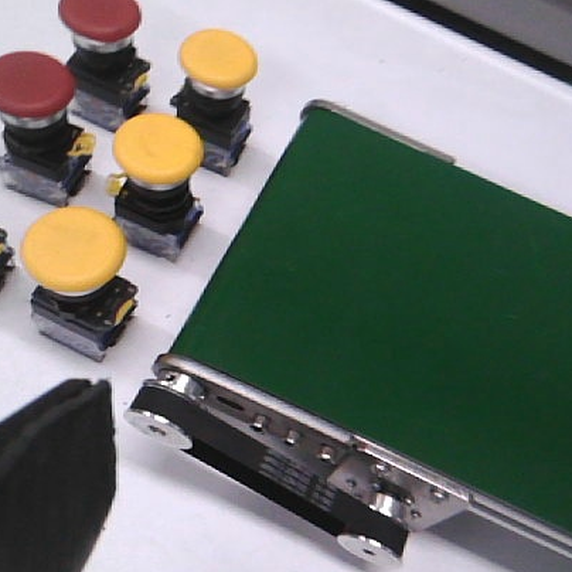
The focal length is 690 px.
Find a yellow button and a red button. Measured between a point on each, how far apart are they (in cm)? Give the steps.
Yellow button: pixel (75, 248), depth ≈ 27.2 cm
Red button: pixel (24, 82), depth ≈ 30.5 cm
Difference in the image plane ≈ 8.1 cm
Depth difference = 30.5 - 27.2 = 3.3 cm
Straight-line distance = √(difference in the image plane² + depth difference²) = √(8.1² + 3.3²) = 8.7 cm
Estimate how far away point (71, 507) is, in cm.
8.7
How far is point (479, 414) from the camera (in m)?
0.28
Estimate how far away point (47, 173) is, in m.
0.34
